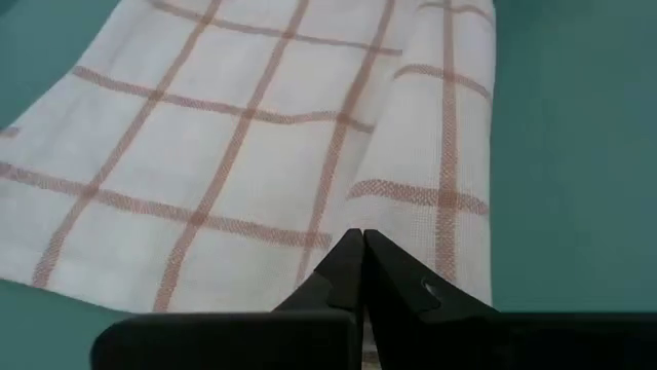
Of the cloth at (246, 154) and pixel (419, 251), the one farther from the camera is the cloth at (246, 154).
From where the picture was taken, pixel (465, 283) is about 4.3 inches away.
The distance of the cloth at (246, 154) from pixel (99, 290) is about 3.7 inches.
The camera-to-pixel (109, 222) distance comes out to 6.4 inches.
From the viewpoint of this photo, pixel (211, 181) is 6.9 inches away.
